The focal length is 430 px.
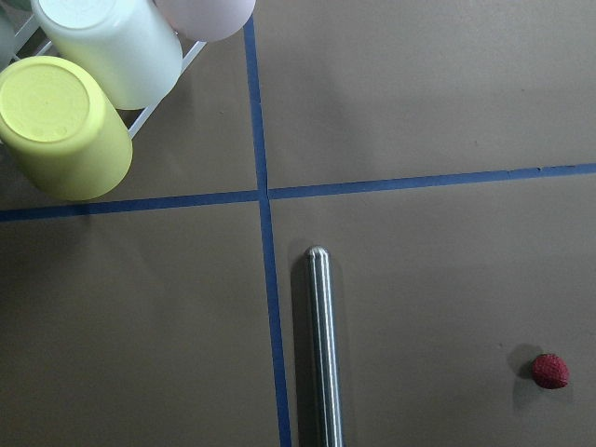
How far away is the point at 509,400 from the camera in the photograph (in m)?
0.40

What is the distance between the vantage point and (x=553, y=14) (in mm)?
422

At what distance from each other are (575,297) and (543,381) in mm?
87

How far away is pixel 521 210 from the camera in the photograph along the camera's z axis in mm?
408

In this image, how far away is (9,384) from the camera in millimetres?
363

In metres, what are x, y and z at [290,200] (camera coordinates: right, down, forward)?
(-0.008, -0.023, 0.392)

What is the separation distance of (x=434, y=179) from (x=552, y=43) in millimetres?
182

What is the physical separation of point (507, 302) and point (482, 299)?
2.4 cm

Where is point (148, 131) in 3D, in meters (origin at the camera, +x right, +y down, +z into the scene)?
(-0.134, -0.084, 0.386)

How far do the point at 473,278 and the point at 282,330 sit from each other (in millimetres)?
182

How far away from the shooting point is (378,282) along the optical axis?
1.292ft

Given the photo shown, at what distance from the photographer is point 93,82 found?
0.24 meters

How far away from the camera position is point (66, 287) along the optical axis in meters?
0.37

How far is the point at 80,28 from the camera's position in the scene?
0.23m

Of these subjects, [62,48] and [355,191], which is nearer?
[62,48]

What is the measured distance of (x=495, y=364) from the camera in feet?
1.30

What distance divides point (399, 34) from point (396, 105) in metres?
0.07

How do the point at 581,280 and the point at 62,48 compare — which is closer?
the point at 62,48

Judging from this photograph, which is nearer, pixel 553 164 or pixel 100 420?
pixel 100 420

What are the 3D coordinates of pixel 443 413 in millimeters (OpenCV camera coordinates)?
(131, 169, 391)

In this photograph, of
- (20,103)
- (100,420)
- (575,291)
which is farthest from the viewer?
(575,291)

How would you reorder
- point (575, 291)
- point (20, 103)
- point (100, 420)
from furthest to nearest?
point (575, 291) → point (100, 420) → point (20, 103)

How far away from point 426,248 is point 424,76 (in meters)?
0.16
